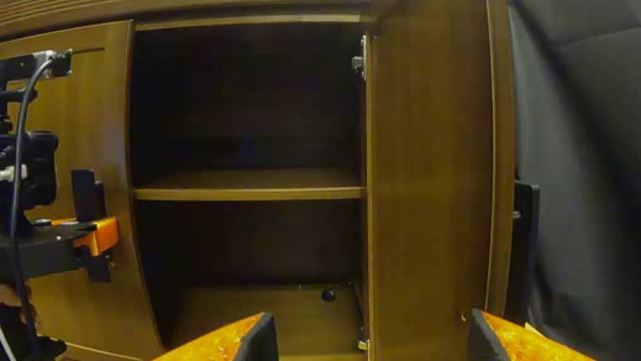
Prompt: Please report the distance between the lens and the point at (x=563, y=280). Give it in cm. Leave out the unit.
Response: 86.0

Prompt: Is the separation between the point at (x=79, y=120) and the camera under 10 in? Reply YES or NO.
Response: NO.

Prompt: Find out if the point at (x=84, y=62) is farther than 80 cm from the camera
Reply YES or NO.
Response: NO.

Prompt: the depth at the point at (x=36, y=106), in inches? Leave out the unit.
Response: 16.0

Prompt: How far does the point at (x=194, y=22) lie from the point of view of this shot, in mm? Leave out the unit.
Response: 405

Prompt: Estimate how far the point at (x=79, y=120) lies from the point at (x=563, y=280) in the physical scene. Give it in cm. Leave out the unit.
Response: 108.8

